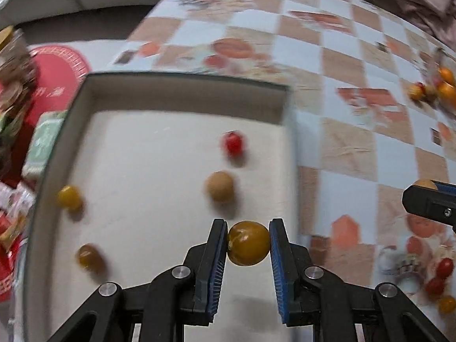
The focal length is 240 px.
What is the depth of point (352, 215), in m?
0.208
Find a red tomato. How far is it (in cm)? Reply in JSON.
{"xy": [234, 140], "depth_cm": 20.2}
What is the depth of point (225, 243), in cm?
10.5
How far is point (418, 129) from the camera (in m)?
0.267
